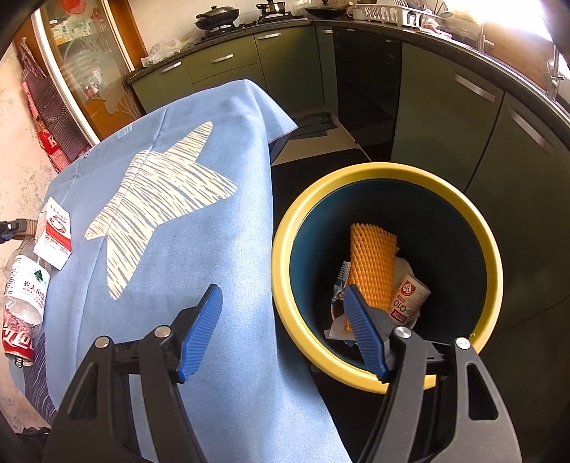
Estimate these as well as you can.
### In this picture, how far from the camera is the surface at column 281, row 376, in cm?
13.7 centimeters.

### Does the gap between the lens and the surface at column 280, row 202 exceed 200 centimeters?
Nope.

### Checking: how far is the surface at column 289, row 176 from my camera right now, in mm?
1187 millimeters.

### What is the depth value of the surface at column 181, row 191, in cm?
19.4 centimeters.

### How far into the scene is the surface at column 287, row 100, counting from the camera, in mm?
1390 millimeters.

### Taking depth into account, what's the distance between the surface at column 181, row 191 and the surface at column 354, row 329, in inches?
7.3 inches.

